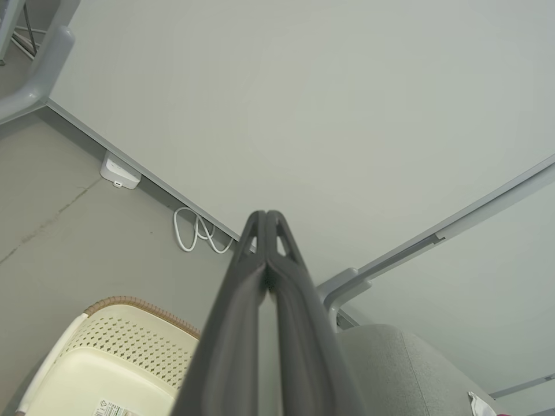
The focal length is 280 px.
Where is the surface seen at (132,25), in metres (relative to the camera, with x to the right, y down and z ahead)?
(-0.285, -0.361, 0.525)

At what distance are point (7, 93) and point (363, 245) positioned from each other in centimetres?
101.0

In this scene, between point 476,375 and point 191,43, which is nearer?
point 191,43

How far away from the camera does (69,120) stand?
0.634m

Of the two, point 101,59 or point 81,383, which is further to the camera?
point 101,59

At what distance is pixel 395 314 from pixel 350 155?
67.7cm

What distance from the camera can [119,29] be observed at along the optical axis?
1.734 feet

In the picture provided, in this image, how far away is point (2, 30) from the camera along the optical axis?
2.009ft

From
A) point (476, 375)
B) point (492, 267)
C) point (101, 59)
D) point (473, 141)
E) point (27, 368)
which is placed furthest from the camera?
point (476, 375)

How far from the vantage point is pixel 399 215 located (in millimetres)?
779

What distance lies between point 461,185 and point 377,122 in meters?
0.295

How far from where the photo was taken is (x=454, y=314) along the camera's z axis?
1023 mm

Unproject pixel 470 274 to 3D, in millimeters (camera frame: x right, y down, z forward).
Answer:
(622, 215, 902)

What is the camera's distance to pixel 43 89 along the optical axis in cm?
58.3

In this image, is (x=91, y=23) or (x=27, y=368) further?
(x=91, y=23)

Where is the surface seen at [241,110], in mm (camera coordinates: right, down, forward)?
(-79, -220, 618)

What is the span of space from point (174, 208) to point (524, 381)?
177.1 cm

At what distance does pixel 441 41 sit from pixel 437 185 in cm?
34.2

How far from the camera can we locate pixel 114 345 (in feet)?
1.521

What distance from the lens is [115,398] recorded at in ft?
1.469

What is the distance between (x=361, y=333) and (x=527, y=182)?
57.6cm

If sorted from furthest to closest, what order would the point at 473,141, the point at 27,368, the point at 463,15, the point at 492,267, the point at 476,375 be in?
the point at 476,375 → the point at 492,267 → the point at 473,141 → the point at 463,15 → the point at 27,368

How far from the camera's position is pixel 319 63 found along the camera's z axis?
56.2 centimetres
